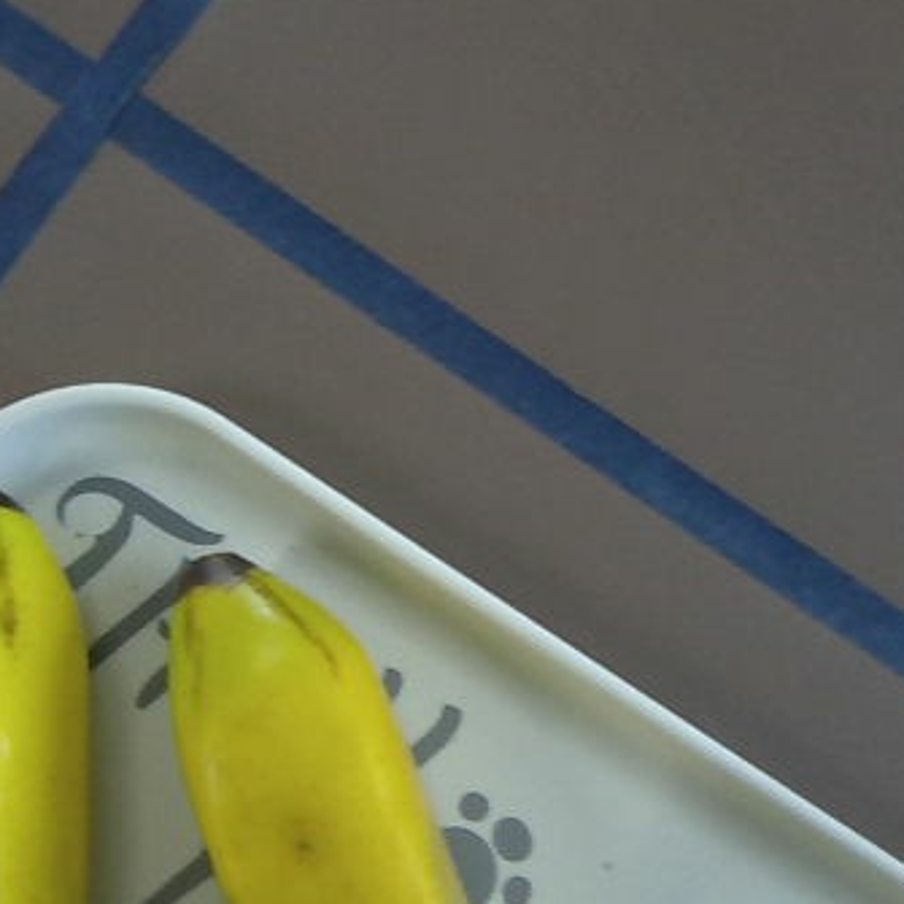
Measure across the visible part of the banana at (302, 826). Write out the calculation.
Physical span ≈ 3.1 cm
Endpoints: (214, 859), (419, 784)
Span in pixels = √((419 - 214)² + (859 - 784)²) = 218 px
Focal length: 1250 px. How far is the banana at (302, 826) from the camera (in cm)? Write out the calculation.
Depth = focal length × physical span / span in pixels = 1250 × 3.1 / 218 = 17.8 cm
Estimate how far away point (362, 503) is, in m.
0.216
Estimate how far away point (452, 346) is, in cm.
22.2
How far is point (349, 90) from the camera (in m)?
0.223
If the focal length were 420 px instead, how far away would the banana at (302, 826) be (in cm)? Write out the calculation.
Depth = focal length × physical span / span in pixels = 420 × 3.1 / 218 = 6.0 cm
